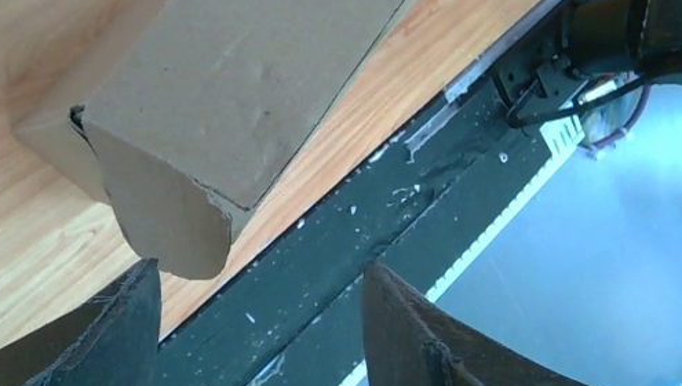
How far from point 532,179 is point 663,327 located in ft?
0.919

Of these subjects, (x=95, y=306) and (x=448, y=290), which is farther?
(x=448, y=290)

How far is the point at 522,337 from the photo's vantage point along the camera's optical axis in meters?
0.547

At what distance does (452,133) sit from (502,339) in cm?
18.8

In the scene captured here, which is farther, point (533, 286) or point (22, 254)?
point (533, 286)

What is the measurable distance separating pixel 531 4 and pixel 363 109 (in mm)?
195

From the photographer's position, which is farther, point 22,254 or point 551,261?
point 551,261

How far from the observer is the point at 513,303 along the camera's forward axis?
53.5cm

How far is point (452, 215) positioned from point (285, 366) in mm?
178

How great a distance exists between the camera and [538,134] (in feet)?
1.747

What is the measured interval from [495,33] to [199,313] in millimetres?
323

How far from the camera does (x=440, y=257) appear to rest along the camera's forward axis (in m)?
0.478

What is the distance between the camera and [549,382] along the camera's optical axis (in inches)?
3.26

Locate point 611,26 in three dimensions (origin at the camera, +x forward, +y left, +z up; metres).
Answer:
(0.489, -0.206, 0.128)

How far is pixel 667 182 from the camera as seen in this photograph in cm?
65.8

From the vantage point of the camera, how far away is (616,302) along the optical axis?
624 mm

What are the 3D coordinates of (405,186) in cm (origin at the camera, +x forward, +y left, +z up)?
(45.6, -4.7, 0.4)

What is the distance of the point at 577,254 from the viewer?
1.908 ft

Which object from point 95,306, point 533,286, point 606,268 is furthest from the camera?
point 606,268

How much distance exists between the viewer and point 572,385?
0.267 ft

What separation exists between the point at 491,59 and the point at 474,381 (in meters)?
0.452

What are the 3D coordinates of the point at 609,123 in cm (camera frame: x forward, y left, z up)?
(58.6, -24.6, 6.4)

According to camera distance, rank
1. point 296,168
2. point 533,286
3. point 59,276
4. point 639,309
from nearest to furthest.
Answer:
point 59,276 → point 296,168 → point 533,286 → point 639,309
